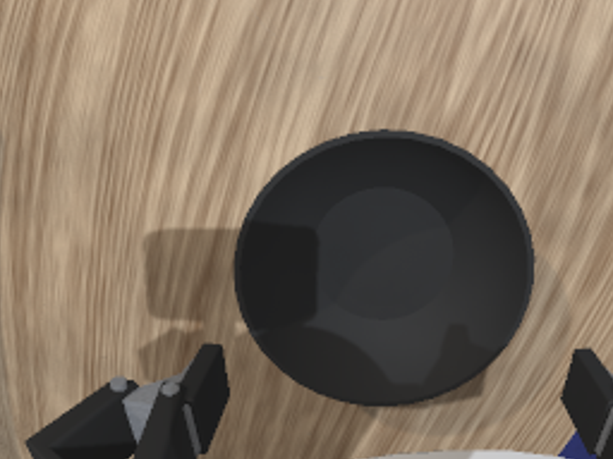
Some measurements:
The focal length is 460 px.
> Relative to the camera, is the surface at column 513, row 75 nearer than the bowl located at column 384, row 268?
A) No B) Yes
B)
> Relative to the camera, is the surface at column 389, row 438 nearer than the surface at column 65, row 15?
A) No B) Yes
A)
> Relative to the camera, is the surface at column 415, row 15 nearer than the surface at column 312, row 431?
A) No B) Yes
B)
